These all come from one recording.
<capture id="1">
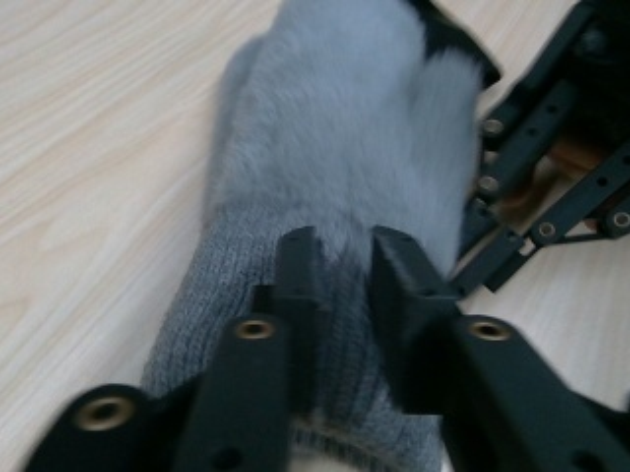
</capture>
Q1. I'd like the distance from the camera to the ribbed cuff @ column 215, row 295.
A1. 12.1 centimeters

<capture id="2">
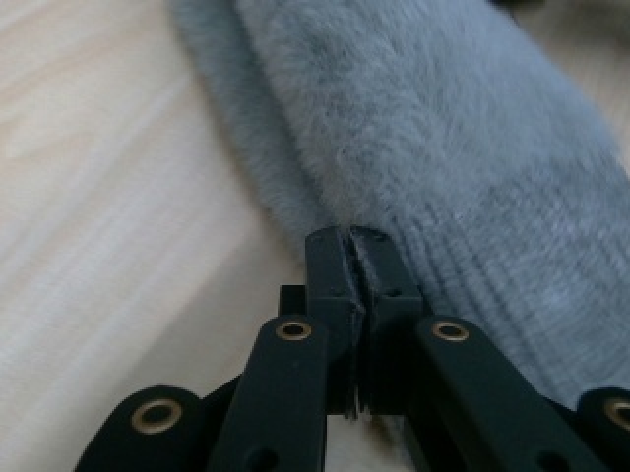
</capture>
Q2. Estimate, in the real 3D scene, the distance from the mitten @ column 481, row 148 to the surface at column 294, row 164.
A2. 6.2 centimeters

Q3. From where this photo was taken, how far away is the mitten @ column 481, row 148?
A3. 13.9 centimeters

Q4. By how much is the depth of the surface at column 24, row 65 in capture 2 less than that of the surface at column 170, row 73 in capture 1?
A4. 9.2 centimeters

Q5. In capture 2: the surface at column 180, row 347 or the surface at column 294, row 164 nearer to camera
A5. the surface at column 180, row 347

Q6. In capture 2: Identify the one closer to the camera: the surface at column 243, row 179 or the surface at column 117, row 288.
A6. the surface at column 117, row 288

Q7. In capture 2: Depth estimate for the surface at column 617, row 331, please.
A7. 11.4 centimeters

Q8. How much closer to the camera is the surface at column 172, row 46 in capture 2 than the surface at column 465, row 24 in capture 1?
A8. 15.3 centimeters

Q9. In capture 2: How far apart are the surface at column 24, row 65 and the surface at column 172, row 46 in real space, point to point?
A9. 5.4 centimeters

